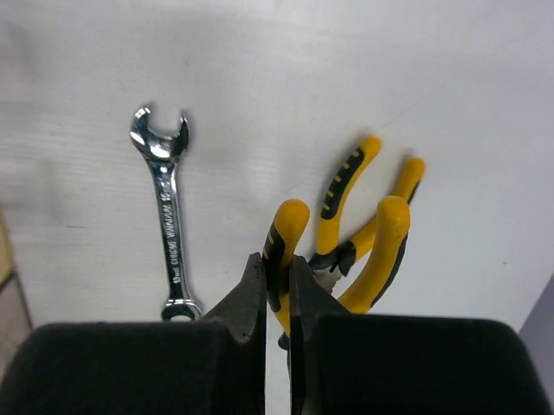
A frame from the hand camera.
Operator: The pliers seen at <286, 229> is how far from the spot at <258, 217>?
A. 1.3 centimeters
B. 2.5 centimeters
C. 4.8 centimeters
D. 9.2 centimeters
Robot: D. 9.2 centimeters
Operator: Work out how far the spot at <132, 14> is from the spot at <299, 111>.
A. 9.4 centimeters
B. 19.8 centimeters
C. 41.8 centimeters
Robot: A. 9.4 centimeters
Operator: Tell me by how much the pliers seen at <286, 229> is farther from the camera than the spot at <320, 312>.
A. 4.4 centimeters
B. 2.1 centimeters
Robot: A. 4.4 centimeters
